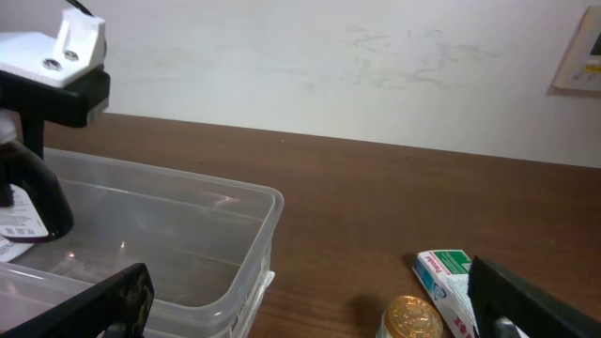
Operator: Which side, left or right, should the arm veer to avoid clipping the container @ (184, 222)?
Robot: right
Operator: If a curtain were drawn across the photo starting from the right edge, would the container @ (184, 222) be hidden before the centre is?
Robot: no
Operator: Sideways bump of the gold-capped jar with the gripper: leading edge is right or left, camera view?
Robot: right
